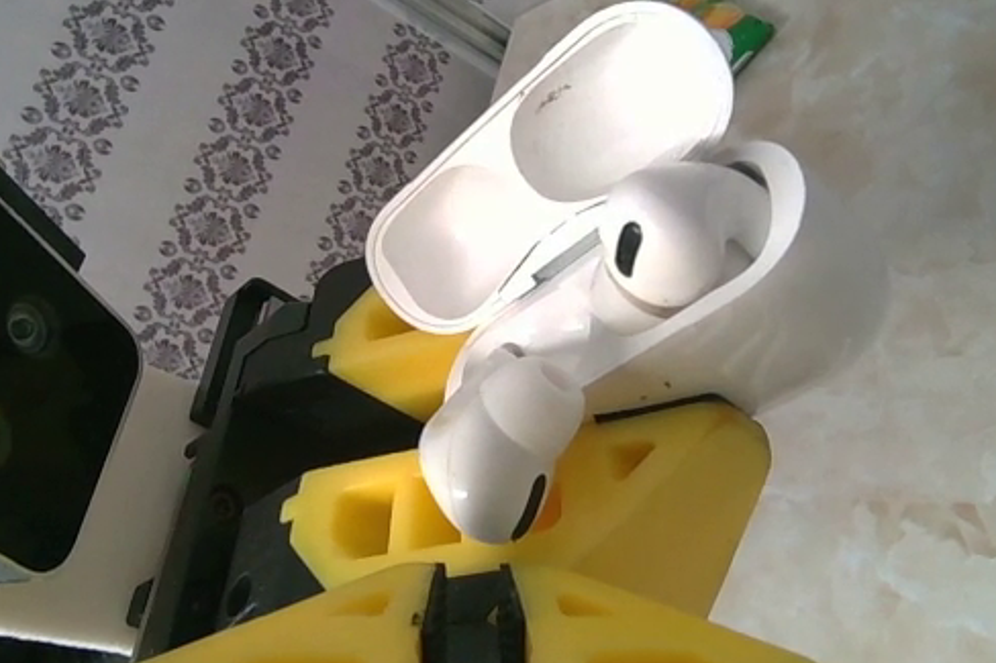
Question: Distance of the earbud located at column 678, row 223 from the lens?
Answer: It's about 8.5 cm away.

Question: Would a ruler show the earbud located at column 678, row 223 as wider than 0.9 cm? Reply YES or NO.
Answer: YES.

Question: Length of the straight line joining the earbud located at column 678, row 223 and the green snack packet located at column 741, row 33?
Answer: Roughly 47.9 cm.

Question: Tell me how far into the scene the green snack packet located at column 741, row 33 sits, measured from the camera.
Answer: I'd say 51.1 cm.

